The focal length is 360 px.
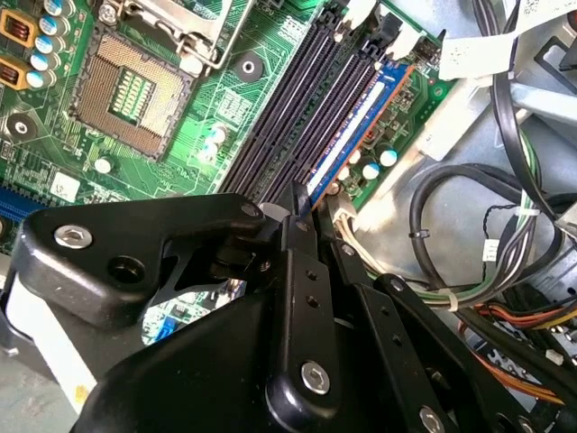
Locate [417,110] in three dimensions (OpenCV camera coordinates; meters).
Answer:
(0.059, -0.047, 0.160)

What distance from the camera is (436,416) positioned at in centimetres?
6.6

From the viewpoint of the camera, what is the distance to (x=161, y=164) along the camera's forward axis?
0.555ft

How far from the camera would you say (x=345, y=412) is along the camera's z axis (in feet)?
0.217

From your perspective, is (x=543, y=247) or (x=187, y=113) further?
(x=543, y=247)

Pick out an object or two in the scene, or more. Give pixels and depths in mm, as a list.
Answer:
- ram (347, 134): 149 mm

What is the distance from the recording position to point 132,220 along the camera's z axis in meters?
0.081

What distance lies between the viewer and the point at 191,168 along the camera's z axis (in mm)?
170

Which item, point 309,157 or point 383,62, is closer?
point 383,62

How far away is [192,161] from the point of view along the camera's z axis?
0.169m

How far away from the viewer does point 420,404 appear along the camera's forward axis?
6.7cm

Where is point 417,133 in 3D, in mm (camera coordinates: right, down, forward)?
(62, -39, 170)

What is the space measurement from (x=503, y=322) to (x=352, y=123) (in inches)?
5.87

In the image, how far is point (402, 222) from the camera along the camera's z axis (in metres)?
0.201

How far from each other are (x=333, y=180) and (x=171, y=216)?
0.078 meters

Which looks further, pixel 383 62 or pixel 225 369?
pixel 383 62

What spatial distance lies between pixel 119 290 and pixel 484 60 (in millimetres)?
135

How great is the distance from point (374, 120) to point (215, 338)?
105mm
